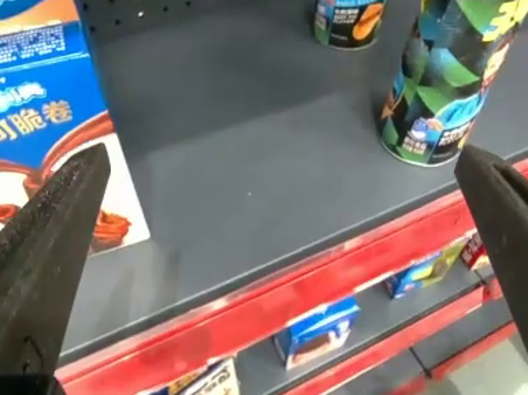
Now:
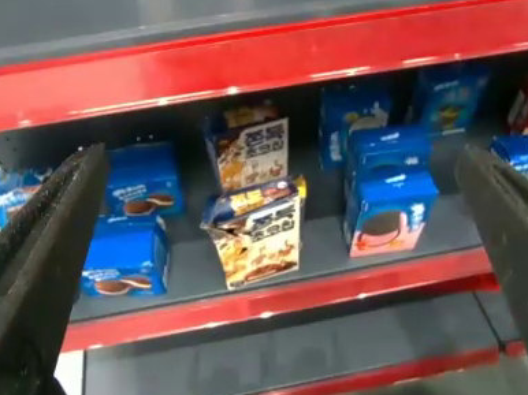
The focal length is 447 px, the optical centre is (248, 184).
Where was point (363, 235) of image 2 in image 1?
[297, 355]
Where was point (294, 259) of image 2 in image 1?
[234, 394]
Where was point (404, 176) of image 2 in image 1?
hidden
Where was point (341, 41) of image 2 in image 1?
[262, 308]
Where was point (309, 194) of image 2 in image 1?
hidden
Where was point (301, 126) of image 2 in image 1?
hidden
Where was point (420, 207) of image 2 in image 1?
[345, 323]
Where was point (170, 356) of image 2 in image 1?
out of view
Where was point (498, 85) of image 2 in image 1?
hidden
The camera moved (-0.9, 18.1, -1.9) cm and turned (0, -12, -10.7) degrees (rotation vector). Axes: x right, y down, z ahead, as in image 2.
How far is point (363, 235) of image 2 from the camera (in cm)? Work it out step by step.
Same point in image 1: (297, 355)
Lens distortion: small
Corrected for the turn = (297, 355) rotated by (0, 12, 10.7) degrees = (360, 377)
Shift in y = 377 - 235 = 142 px
Pixels from centre = 377 - 184 = 193 px
Depth = (focal length * move down - pixels from centre * move ahead) / shift = (447 * 18.1 - 193 * (-1.9)) / 142 = (8090.7 - (-366.7)) / 142 = 8457.4 / 142 = 59.6 cm
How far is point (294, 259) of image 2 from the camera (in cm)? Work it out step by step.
Same point in image 1: (234, 394)
Lens distortion: small
Corrected for the turn = (234, 394) rotated by (0, 12, 10.7) degrees = (288, 398)
Shift in y = 398 - 259 = 139 px
Pixels from centre = 398 - 184 = 214 px
Depth = (focal length * move down - pixels from centre * move ahead) / shift = (447 * 18.1 - 214 * (-1.9)) / 139 = (8090.7 - (-406.6)) / 139 = 8497.3 / 139 = 61.1 cm
